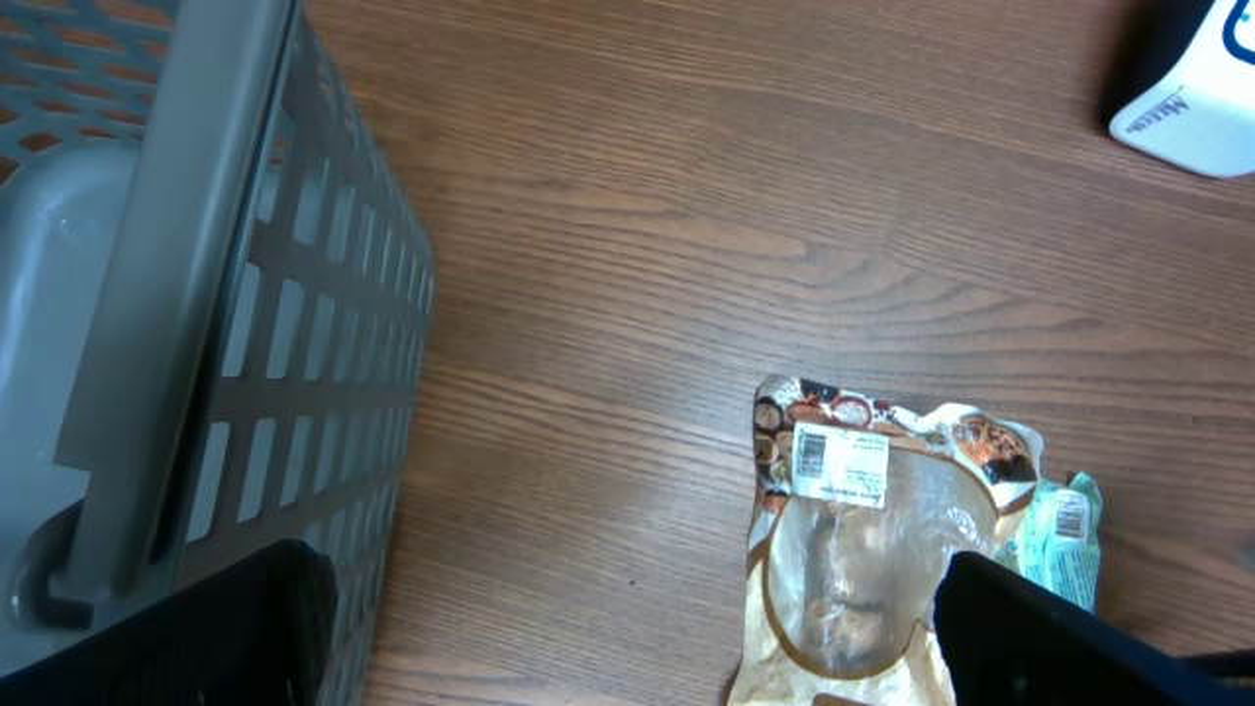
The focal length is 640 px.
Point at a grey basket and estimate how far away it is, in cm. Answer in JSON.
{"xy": [216, 252], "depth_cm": 10.7}
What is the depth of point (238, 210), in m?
0.108
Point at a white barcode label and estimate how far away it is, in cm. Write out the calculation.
Location: (838, 453)
Opposite edges: (792, 458), (885, 472)
Size in the image = sqrt((885 - 792)^2 + (472 - 458)^2) = 94 px
True size: about 4.8 cm
Distance from the camera = focal length * true size / size in the image = 640 * 4.8 / 94 = 32.7 cm
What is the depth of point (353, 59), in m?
0.389
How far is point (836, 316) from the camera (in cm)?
38.1
